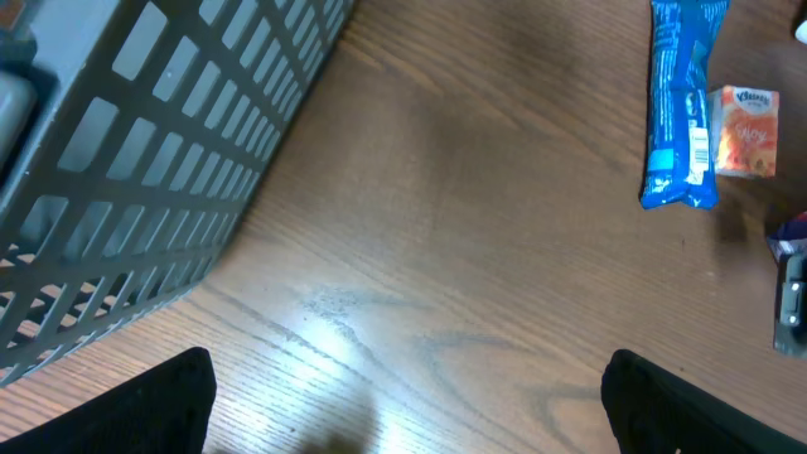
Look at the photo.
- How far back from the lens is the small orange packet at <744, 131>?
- 351 millimeters
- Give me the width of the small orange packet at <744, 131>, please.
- 54 millimeters
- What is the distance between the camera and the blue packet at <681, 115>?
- 349 millimeters
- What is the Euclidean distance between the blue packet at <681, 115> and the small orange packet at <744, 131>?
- 58 millimeters
